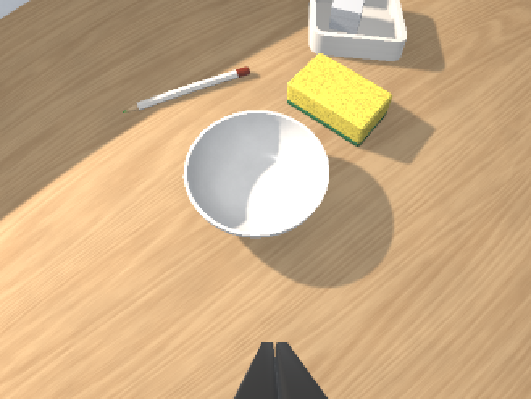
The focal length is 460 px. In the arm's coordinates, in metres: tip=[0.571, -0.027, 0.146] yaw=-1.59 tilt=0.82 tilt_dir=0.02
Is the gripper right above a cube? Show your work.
Cube: pixel (346, 12)
Spot straight below the gripper: (270, 387)
Error right in the image ≈ 0.092 m
Error up in the image ≈ 0.396 m
Image right, in the arm's axes = (cos(yaw), sin(yaw)) = (cos(-1.59), sin(-1.59)) = (-0.019, -1.000)
Image up, in the arm's axes = (-sin(yaw), cos(yaw)) = (1.000, -0.019)
Move = error right * image right + error up * image up = 0.092 * (-0.019, -1.000) + 0.396 * (1.000, -0.019) = (0.394, -0.100) m
Target = tip + move = (0.571, -0.027) + (0.394, -0.100) = (0.965, -0.127) m
Length of the move = sqrt(0.394^2 + (-0.100)^2) = 0.406 m
Lined up (within 0.02 m)? 0.406 >= 0.02, so no
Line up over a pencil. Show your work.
Pencil: pixel (189, 89)
Spot straight below the gripper: (270, 387)
Error right in the image ≈ -0.081 m
Error up in the image ≈ 0.300 m
Image right, in the arm's axes = (cos(yaw), sin(yaw)) = (cos(-1.59), sin(-1.59)) = (-0.019, -1.000)
Image up, in the arm's axes = (-sin(yaw), cos(yaw)) = (1.000, -0.019)
Move = error right * image right + error up * image up = -0.081 * (-0.019, -1.000) + 0.300 * (1.000, -0.019) = (0.302, 0.075) m
Target = tip + move = (0.571, -0.027) + (0.302, 0.075) = (0.873, 0.048) m
Length of the move = sqrt(0.302^2 + 0.075^2) = 0.311 m
Lined up already (within 0.02 m)? 0.311 >= 0.02, so no
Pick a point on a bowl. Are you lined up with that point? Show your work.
Bowl: pixel (255, 173)
Spot straight below the gripper: (270, 387)
Error right in the image ≈ -0.011 m
Error up in the image ≈ 0.195 m
Image right, in the arm's axes = (cos(yaw), sin(yaw)) = (cos(-1.59), sin(-1.59)) = (-0.019, -1.000)
Image up, in the arm's axes = (-sin(yaw), cos(yaw)) = (1.000, -0.019)
Move = error right * image right + error up * image up = -0.011 * (-0.019, -1.000) + 0.195 * (1.000, -0.019) = (0.195, 0.007) m
Target = tip + move = (0.571, -0.027) + (0.195, 0.007) = (0.766, -0.020) m
Length of the move = sqrt(0.195^2 + 0.007^2) = 0.195 m
Lined up (within 0.02 m)? 0.195 >= 0.02, so no
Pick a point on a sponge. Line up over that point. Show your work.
Sponge: pixel (338, 99)
Spot straight below the gripper: (270, 387)
Error right in the image ≈ 0.069 m
Error up in the image ≈ 0.262 m
Image right, in the arm's axes = (cos(yaw), sin(yaw)) = (cos(-1.59), sin(-1.59)) = (-0.019, -1.000)
Image up, in the arm's axes = (-sin(yaw), cos(yaw)) = (1.000, -0.019)
Move = error right * image right + error up * image up = 0.069 * (-0.019, -1.000) + 0.262 * (1.000, -0.019) = (0.261, -0.074) m
Target = tip + move = (0.571, -0.027) + (0.261, -0.074) = (0.832, -0.101) m
Length of the move = sqrt(0.261^2 + (-0.074)^2) = 0.271 m
Lined up already (within 0.02 m)? 0.271 >= 0.02, so no
